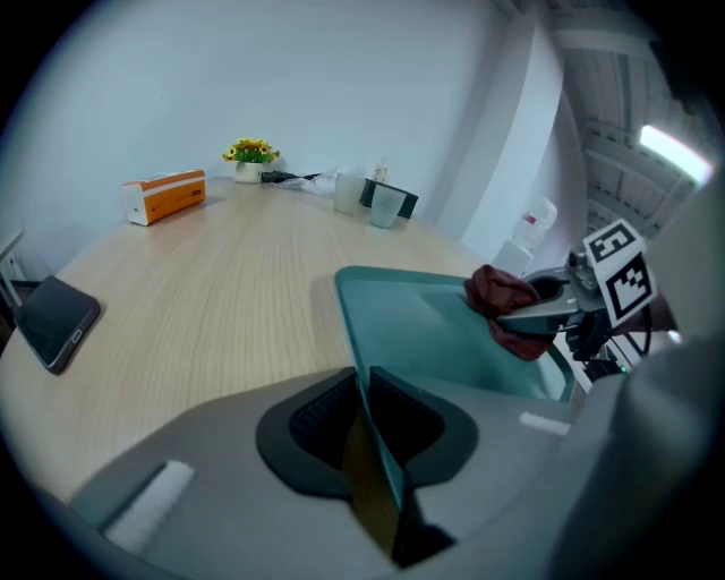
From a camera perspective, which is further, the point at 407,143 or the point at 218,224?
the point at 407,143

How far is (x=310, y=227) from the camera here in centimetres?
30.0

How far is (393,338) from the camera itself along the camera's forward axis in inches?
5.84

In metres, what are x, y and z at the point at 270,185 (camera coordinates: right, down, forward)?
(-0.347, -0.386, 0.543)

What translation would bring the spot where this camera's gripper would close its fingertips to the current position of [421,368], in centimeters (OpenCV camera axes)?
(4.2, 1.5, 2.1)

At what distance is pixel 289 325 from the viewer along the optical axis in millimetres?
128

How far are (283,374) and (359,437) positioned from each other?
2.64 inches

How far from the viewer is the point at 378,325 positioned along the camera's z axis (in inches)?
6.11

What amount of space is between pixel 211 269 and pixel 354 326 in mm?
162

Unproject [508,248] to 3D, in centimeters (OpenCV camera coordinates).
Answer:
(139.2, -37.0, 131.9)

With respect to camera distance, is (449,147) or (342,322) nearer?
(342,322)

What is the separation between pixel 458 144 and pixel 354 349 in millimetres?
1329

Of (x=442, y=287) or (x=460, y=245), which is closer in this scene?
(x=442, y=287)

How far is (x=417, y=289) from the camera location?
8.70 inches

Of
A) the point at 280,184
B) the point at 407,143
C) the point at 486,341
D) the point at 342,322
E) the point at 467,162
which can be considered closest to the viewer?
the point at 342,322

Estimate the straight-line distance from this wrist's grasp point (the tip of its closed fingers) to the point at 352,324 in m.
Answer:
0.045

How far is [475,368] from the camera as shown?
13.9 centimetres

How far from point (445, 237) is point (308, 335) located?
639mm

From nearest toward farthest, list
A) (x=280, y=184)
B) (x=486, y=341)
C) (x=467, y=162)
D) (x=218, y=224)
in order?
(x=486, y=341)
(x=218, y=224)
(x=280, y=184)
(x=467, y=162)

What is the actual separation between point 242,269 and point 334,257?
0.117m

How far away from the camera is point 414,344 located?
0.149 m

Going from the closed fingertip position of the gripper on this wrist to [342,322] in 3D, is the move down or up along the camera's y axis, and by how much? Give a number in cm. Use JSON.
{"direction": "up", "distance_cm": 2.3}

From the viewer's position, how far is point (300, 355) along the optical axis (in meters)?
0.111

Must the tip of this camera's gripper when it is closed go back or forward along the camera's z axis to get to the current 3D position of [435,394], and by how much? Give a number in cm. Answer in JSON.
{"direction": "back", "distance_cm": 4.4}

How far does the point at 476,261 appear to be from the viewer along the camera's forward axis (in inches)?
18.72

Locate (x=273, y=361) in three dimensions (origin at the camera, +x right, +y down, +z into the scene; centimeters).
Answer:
(-5.9, 5.0, 10.1)

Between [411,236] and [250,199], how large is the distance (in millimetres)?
431
